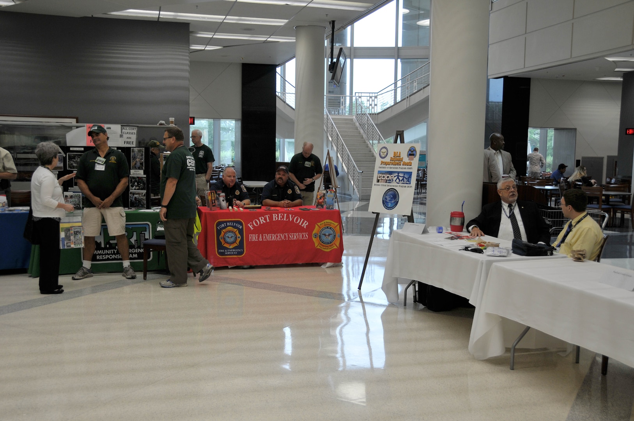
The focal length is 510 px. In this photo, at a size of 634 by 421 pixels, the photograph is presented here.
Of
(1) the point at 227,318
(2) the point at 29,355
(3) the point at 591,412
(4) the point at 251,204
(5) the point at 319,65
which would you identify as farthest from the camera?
(4) the point at 251,204

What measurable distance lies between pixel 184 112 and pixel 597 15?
9188 mm

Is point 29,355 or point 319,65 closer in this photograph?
point 29,355

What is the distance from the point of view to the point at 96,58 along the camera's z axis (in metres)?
9.80

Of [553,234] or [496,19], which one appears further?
[496,19]

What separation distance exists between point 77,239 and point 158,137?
178 inches

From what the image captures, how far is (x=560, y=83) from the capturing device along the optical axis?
1652cm

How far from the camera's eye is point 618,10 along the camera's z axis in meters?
10.6

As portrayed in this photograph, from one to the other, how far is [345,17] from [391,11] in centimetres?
1424

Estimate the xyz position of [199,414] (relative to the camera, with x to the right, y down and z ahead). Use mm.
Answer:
(-648, 1119, 2807)

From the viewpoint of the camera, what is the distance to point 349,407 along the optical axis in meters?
2.92

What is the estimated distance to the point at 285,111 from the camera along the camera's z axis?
1952cm

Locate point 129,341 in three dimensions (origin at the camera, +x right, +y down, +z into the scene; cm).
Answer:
(-144, 101, 393)

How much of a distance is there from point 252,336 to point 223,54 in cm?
1200

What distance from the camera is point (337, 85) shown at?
11.9 metres

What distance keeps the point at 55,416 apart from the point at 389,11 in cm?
2343

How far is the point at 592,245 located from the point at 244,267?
4.20 metres

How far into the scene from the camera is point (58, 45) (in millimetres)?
9539

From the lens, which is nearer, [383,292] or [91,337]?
[91,337]

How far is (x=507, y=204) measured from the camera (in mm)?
4684

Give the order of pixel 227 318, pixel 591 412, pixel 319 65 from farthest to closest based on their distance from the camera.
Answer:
pixel 319 65 > pixel 227 318 > pixel 591 412

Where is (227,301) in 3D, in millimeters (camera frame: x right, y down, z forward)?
(-888, 907, 5070)

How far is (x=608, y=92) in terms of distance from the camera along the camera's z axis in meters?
17.2
